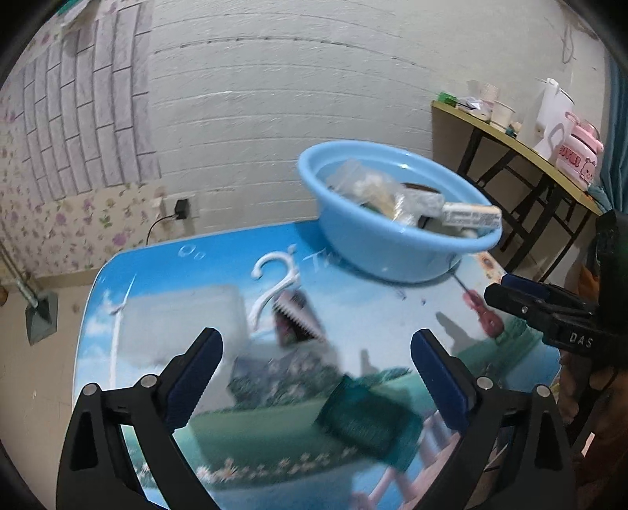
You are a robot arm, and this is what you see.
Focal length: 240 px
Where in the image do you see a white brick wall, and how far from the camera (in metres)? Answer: (274, 98), 0.547m
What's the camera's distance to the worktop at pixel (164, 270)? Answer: Approximately 0.239m
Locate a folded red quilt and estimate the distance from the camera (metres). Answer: Not in the image
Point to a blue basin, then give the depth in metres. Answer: (377, 243), 0.212m
